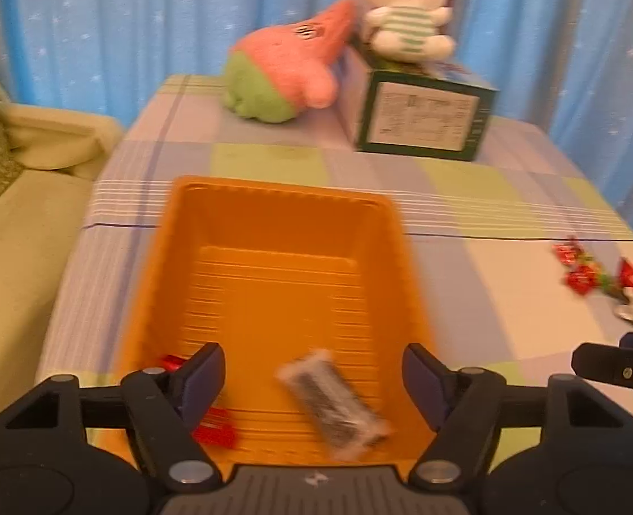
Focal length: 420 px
<question>Point [284, 285] is how far from the camera in cm?</question>
<answer>Approx. 39.6 cm.</answer>
<question>point [103, 281] further from lens than point [520, 145]</question>
<answer>No.</answer>
<question>What's the z-distance of point [383, 415] from the camera in cm?</question>
<answer>Approx. 30.6 cm.</answer>
<question>Tell me how far into the scene point [457, 284] sits, measured from the camera. (Unit: cm)</question>
<answer>Approx. 43.4 cm.</answer>
<question>Which is closer to where the photo was taken from, point [459, 280] or point [172, 419]?</question>
<answer>Point [172, 419].</answer>
